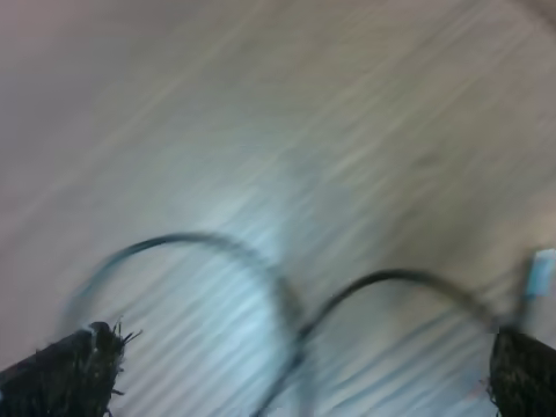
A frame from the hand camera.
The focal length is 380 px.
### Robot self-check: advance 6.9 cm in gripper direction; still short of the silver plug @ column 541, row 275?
yes

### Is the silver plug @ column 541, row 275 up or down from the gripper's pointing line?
down

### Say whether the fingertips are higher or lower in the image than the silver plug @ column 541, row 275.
lower

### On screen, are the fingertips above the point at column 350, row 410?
yes

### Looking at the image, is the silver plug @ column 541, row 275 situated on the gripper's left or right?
right

